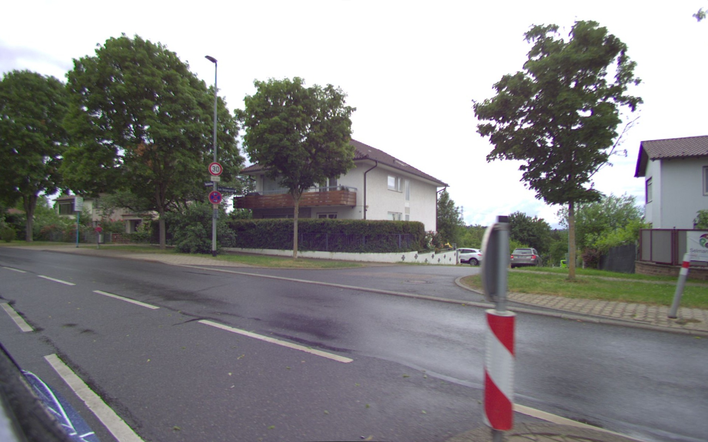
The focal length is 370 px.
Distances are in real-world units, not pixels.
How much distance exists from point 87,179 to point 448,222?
114ft

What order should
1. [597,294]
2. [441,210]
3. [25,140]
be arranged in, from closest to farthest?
[597,294] → [25,140] → [441,210]

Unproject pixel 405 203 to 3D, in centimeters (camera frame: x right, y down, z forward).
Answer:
(480, -134, 3088)

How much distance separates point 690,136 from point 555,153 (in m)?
19.6

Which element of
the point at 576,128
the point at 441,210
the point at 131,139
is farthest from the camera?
the point at 441,210

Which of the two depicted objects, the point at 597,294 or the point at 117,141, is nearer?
the point at 597,294

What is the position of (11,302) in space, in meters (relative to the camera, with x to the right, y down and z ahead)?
(-6.79, 1.62, 7.42)

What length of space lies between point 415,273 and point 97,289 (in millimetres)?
9660

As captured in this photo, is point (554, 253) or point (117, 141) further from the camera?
point (554, 253)

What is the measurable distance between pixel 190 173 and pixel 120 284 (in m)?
10.1

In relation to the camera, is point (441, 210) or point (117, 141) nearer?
point (117, 141)

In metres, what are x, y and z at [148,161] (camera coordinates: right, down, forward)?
(-11.39, -3.24, 20.94)

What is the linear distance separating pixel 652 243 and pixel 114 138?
2434 centimetres

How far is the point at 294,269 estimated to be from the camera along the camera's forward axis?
44.3 feet

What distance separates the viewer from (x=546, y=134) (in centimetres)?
1063

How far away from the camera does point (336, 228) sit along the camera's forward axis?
1983 cm

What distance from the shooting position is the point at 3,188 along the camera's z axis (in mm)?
29059

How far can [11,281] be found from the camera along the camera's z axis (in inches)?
401

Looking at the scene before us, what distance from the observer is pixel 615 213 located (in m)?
31.3

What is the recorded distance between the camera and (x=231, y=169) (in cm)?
2354

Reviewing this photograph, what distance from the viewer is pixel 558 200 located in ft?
35.4

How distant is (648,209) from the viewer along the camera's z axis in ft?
84.2

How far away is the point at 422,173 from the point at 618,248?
1850cm
